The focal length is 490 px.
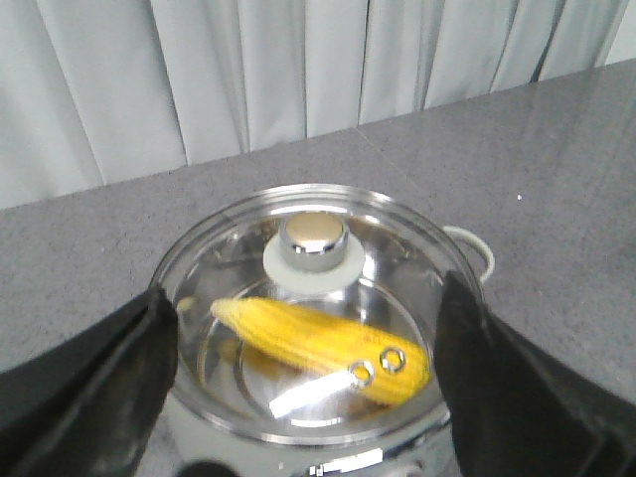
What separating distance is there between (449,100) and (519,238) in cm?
35.2

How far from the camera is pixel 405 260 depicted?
0.403m

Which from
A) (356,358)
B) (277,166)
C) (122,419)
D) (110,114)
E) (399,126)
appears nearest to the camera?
(122,419)

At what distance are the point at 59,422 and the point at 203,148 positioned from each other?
65.9 cm

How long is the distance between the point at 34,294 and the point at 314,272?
1.213 feet

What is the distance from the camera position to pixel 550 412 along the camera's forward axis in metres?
0.074

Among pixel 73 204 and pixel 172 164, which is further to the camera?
pixel 172 164

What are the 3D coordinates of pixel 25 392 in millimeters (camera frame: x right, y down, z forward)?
(-41, 25, 69)

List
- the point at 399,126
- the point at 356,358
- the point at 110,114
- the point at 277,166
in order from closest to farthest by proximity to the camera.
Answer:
the point at 356,358
the point at 110,114
the point at 277,166
the point at 399,126

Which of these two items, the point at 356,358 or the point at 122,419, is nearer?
the point at 122,419

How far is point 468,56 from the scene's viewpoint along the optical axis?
0.804m

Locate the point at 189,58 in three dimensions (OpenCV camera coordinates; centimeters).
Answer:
(-16.1, -19.6, 60.8)

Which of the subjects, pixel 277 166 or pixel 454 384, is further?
pixel 277 166

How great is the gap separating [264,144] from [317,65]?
0.143 m

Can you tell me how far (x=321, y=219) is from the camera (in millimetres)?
321

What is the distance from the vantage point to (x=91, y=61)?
0.565 meters

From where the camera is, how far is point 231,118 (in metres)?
0.694

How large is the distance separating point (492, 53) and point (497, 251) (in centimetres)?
41.4

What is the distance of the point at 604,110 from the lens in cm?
83.0

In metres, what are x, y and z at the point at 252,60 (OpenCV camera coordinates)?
(-0.088, -0.208, 0.650)

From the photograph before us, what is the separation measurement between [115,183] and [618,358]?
63.0 centimetres

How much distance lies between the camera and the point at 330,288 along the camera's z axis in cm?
31.3

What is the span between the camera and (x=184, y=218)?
0.622 m
